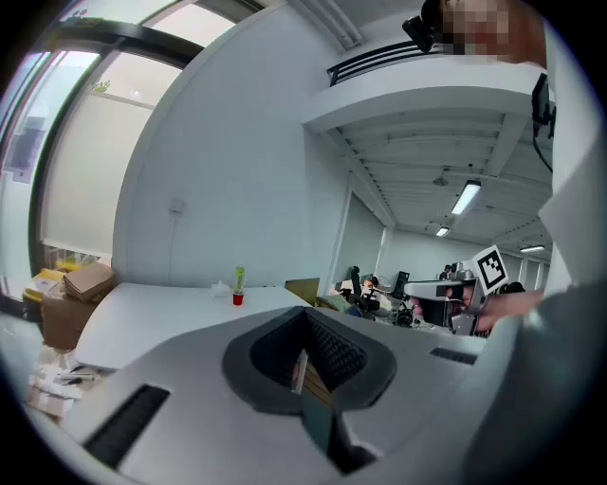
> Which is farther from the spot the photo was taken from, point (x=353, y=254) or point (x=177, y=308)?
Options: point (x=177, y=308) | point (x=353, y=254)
point (x=353, y=254)
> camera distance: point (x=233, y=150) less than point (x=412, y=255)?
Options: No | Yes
Yes
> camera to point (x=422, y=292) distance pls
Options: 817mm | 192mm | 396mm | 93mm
192mm
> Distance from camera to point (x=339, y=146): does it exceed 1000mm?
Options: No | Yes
Yes
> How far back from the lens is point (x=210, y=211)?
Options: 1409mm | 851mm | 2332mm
851mm
